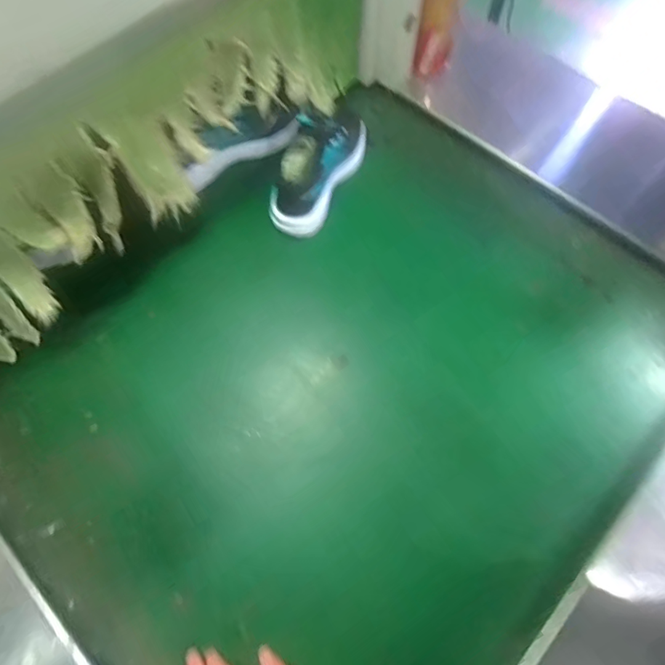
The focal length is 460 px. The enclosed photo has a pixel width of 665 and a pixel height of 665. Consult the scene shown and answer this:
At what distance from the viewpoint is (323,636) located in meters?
0.490

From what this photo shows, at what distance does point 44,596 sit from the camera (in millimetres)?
494

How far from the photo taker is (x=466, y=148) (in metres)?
0.711

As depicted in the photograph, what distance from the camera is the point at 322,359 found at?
0.605 m

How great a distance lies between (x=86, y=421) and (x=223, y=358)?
7.28 inches

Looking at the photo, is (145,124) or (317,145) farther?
(317,145)

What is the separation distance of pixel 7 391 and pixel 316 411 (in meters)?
0.395

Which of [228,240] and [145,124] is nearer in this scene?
[145,124]

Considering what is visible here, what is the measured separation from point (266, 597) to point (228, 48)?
0.617 meters

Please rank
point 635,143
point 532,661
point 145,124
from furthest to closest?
point 635,143, point 145,124, point 532,661

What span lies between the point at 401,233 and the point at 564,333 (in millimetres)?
254

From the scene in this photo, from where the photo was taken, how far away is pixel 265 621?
0.495 meters

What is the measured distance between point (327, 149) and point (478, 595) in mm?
566

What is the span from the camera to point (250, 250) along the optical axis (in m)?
0.661

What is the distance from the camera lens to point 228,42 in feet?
1.724

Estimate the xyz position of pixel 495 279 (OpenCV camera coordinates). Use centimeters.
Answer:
(22.0, -7.1, 62.3)

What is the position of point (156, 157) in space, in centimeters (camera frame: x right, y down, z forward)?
(-20.9, -20.7, 54.7)

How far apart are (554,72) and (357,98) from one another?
1.031 ft

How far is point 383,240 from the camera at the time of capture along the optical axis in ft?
2.124

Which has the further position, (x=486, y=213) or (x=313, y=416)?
(x=486, y=213)

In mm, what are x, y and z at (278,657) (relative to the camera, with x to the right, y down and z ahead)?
(-56, 337, 478)

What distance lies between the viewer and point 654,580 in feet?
1.554

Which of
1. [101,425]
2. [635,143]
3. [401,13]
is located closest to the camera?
[101,425]
